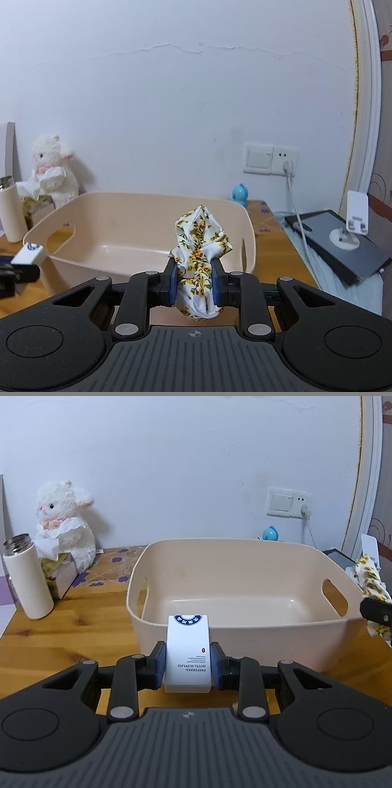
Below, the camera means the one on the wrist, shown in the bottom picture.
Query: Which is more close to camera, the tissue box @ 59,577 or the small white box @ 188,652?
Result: The small white box.
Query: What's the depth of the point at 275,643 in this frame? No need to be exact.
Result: 213 mm.
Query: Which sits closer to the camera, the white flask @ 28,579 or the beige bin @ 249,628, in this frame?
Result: The beige bin.
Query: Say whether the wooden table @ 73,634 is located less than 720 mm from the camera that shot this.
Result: Yes.
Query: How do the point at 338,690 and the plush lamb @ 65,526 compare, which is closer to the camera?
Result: The point at 338,690.
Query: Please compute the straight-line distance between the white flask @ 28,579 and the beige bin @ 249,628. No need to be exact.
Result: 361 mm.
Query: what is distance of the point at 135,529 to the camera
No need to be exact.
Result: 606 mm.
